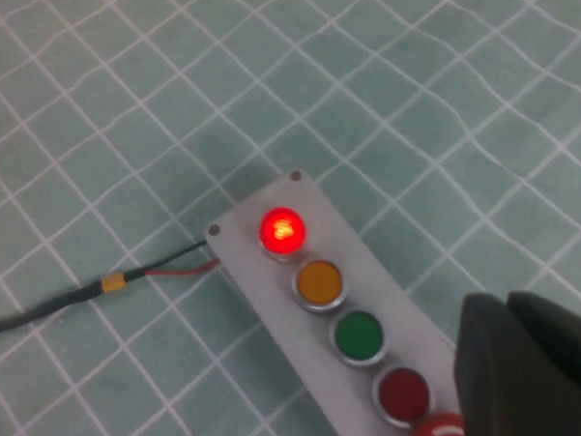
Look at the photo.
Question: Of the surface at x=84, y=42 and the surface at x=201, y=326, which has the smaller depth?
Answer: The surface at x=201, y=326

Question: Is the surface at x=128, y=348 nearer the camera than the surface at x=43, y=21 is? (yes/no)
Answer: Yes

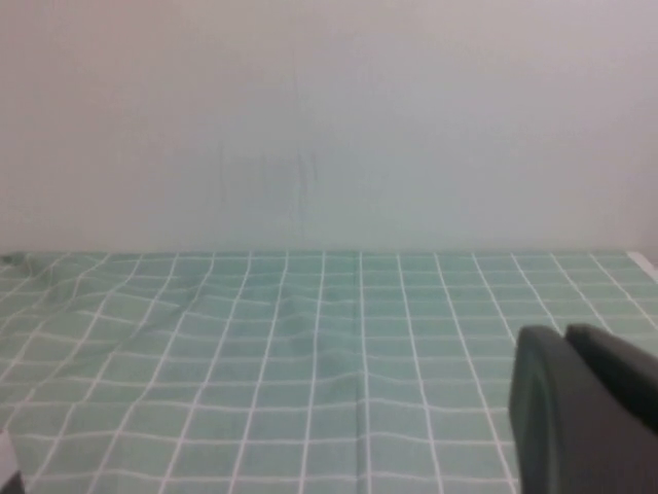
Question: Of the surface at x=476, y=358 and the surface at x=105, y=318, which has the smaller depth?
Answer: The surface at x=476, y=358

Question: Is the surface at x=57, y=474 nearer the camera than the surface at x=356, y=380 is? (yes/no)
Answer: Yes

